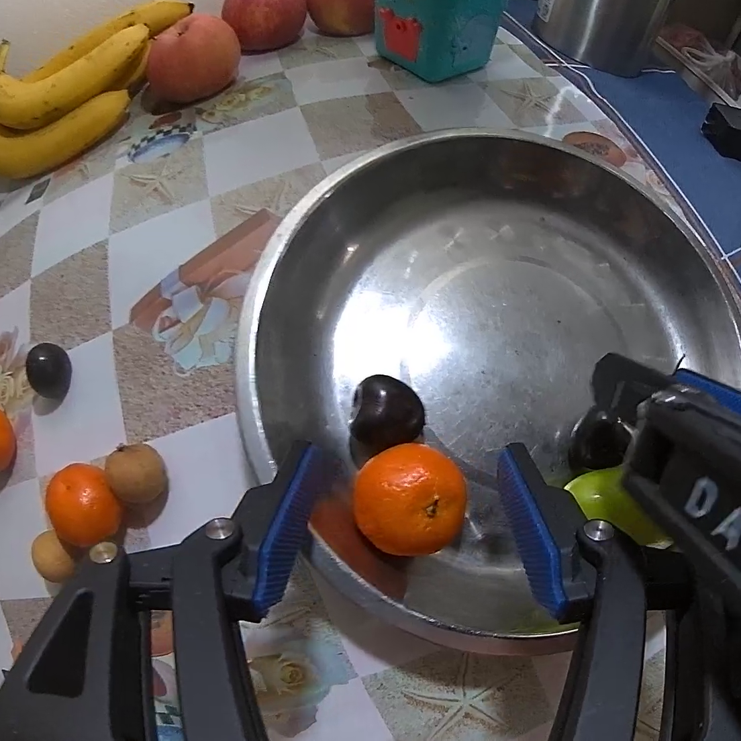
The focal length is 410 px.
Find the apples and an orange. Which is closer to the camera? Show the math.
Apples: at (264, 13), depth: about 23.8 cm
Orange: at (409, 500), depth: about 12.4 cm
Comparison: 12.4 < 23.8
Closer: orange
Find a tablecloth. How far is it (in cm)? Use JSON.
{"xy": [62, 285], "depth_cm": 17.9}
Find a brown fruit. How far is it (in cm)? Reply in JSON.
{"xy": [136, 473], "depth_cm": 13.1}
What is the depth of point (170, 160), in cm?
21.7
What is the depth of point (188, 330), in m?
0.177
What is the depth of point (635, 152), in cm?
24.9
